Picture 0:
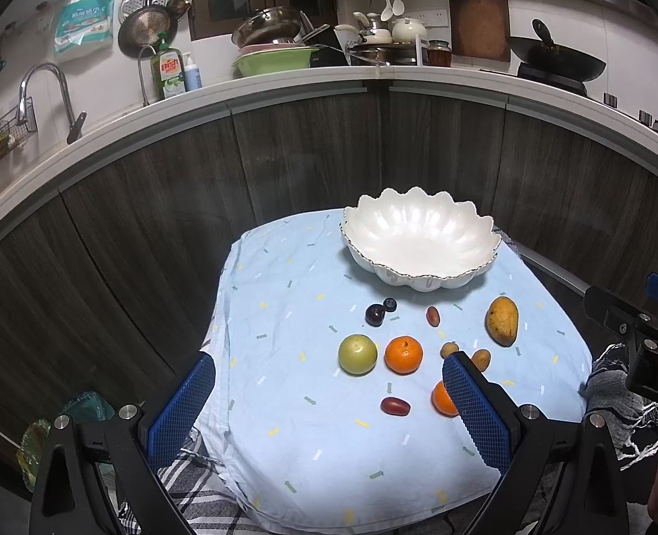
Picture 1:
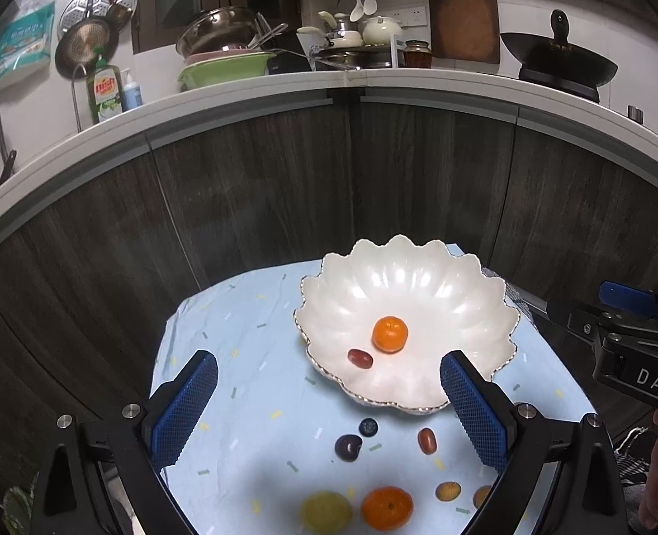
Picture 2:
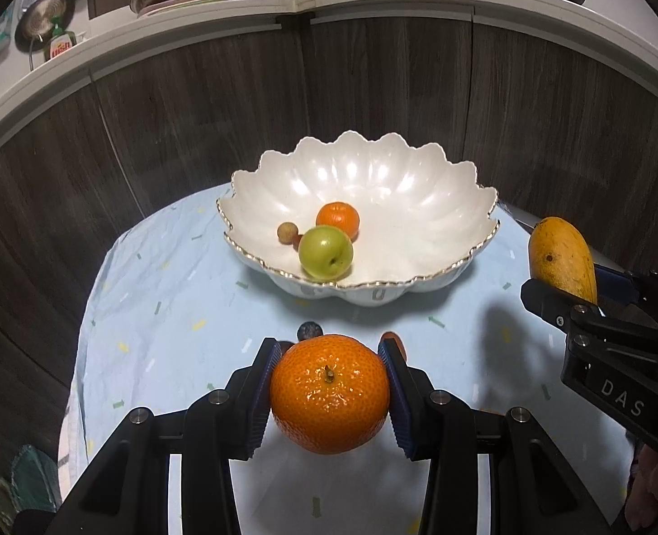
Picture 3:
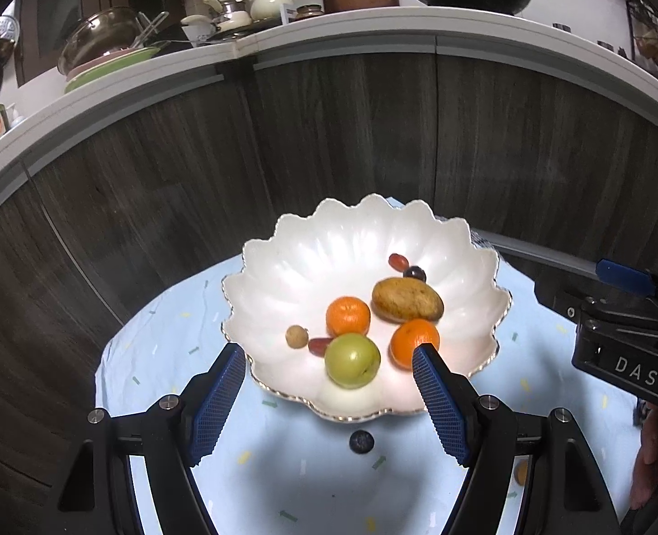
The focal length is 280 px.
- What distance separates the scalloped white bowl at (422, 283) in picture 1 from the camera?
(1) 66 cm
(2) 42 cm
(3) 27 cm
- (2) 42 cm
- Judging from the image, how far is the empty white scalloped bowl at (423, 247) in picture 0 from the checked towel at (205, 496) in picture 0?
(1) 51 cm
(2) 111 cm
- (1) 51 cm
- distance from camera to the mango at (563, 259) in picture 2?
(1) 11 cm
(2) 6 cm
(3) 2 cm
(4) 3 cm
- (1) 11 cm
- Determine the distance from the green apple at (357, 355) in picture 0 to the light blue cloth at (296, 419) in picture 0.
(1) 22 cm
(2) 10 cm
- (2) 10 cm
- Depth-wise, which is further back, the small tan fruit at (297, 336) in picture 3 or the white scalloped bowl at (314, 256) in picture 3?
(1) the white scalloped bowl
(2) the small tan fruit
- (1) the white scalloped bowl
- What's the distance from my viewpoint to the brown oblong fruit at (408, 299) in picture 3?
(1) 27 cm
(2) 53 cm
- (1) 27 cm
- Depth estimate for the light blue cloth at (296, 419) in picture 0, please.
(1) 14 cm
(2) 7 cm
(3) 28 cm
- (3) 28 cm
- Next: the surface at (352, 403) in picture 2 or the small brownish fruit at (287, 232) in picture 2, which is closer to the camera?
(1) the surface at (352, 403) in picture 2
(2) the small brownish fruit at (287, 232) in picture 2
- (1) the surface at (352, 403) in picture 2
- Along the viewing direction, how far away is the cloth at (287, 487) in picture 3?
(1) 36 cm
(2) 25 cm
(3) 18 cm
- (3) 18 cm
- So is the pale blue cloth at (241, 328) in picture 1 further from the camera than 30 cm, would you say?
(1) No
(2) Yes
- (2) Yes
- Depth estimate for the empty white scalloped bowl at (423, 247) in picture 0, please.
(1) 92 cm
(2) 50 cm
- (2) 50 cm
